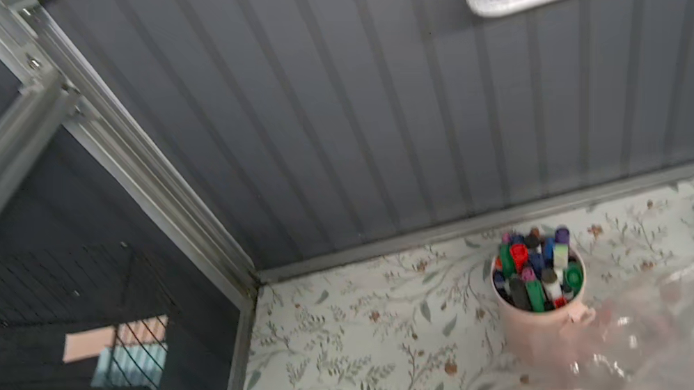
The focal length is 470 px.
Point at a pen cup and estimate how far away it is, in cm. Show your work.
Pixel: (532, 331)
Edge pixels: (500, 315), (593, 312)
Size in pixels = √((593 − 500)² + (315 − 312)²) = 93 px
True size ≈ 9.1 cm
Distance from the camera = focal length × true size ÷ size in pixels = 470 × 9.1 ÷ 93 = 46.0 cm
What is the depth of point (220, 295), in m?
0.684
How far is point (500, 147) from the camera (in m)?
0.624
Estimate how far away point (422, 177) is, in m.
0.650
